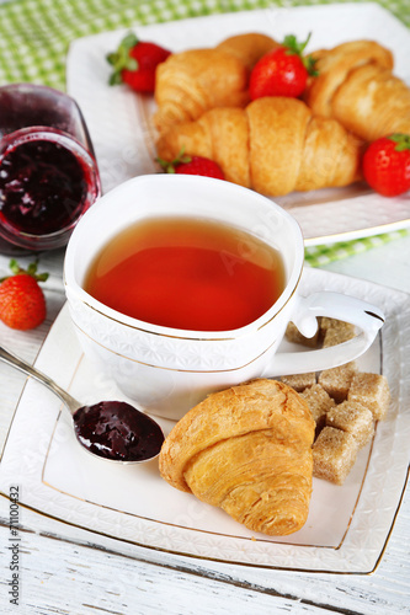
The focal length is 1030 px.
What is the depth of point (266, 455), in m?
0.34
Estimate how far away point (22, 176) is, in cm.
42.9
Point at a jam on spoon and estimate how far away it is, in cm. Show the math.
Location: (117, 432)
Edges: (73, 418), (161, 444)
Size in pixels = √((161 - 73)² + (444 - 418)²) = 92 px
Real size ≈ 3.3 cm
Distance from the camera = focal length × real size / size in pixels = 1030 × 3.3 / 92 = 36.9 cm
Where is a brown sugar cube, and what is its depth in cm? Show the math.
Location: (334, 455)
Edges: (329, 480), (339, 429)
Size in pixels = √((339 - 329)² + (480 - 429)²) = 52 px
Real size ≈ 1.8 cm
Distance from the camera = focal length × real size / size in pixels = 1030 × 1.8 / 52 = 35.7 cm
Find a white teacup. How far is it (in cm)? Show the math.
Location: (192, 352)
Edges: (64, 268), (372, 340)
Size in pixels = √((372 - 64)² + (340 - 268)²) = 316 px
Real size ≈ 10.8 cm
Distance from the camera = focal length × real size / size in pixels = 1030 × 10.8 / 316 = 35.2 cm
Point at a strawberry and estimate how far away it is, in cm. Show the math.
Location: (282, 70)
Edges: (250, 96), (309, 37)
Size in pixels = √((309 - 250)² + (96 - 37)²) = 83 px
Real size ≈ 4.1 cm
Distance from the camera = focal length × real size / size in pixels = 1030 × 4.1 / 83 = 50.9 cm
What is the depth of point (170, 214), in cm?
38.2
